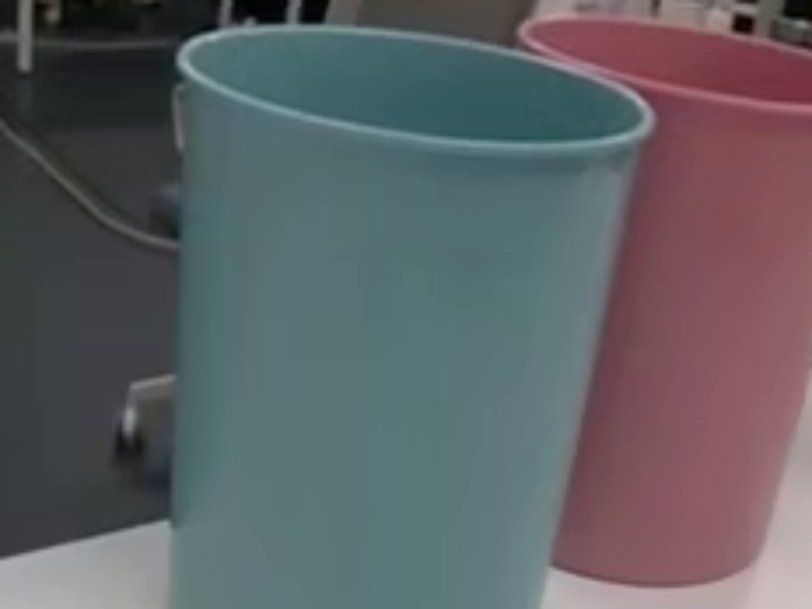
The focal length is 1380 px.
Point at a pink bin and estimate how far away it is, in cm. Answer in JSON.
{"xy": [740, 225], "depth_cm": 50.7}
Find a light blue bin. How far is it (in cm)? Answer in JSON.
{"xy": [390, 316], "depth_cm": 39.3}
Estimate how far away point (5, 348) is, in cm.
264.9
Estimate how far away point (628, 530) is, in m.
0.572
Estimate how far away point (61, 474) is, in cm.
226.0
